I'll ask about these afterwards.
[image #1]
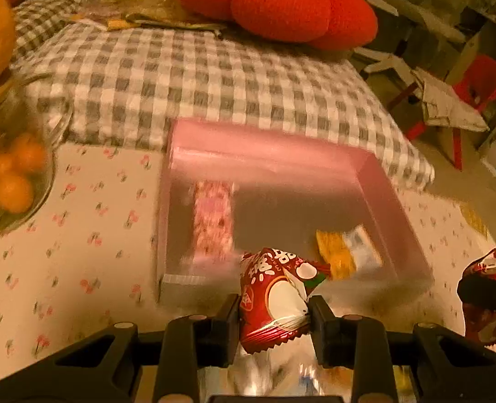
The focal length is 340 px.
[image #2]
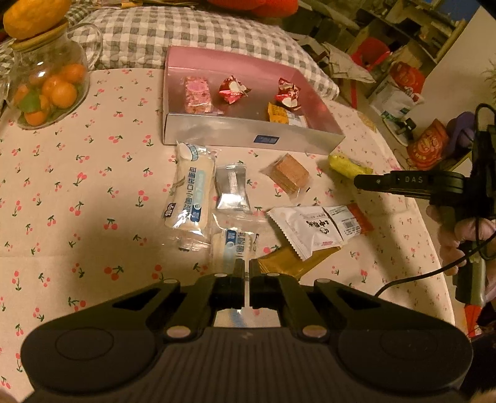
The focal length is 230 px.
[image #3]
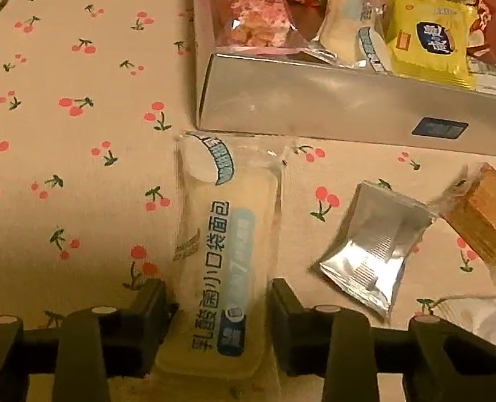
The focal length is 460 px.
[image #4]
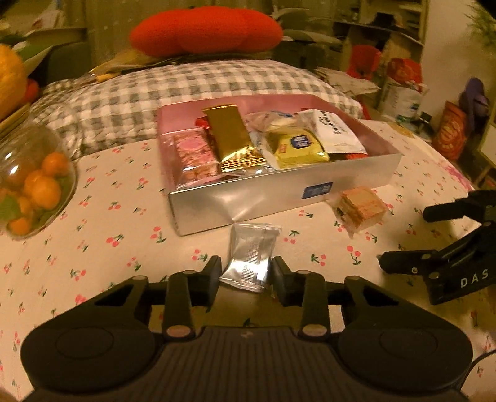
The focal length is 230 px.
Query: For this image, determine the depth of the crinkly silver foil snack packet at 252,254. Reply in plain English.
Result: The crinkly silver foil snack packet at 252,254 has a depth from the camera of 156 millimetres.
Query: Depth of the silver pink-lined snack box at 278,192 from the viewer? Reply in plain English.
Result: In this image, the depth of the silver pink-lined snack box at 278,192 is roughly 186 millimetres.
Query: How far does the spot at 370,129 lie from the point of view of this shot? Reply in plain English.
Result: In camera coordinates, the spot at 370,129 has a depth of 256 millimetres.
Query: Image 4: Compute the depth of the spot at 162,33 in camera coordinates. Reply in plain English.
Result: The camera sees the spot at 162,33 at a depth of 328 millimetres.
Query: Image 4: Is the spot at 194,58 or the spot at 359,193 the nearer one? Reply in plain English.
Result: Looking at the spot at 194,58 and the spot at 359,193, what sits nearer the lens is the spot at 359,193.
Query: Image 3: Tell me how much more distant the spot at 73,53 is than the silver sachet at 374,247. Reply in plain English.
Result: Relative to the camera, the spot at 73,53 is deeper than the silver sachet at 374,247 by 43 millimetres.
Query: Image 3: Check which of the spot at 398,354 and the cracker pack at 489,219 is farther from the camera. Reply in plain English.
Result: Checking the spot at 398,354 against the cracker pack at 489,219, the farther from the camera turns out to be the cracker pack at 489,219.
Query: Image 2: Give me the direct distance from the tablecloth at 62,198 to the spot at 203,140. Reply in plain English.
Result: Going straight from the tablecloth at 62,198 to the spot at 203,140 covers 173 millimetres.
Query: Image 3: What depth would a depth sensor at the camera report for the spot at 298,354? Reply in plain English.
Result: Looking through the camera, the spot at 298,354 is about 102 millimetres away.
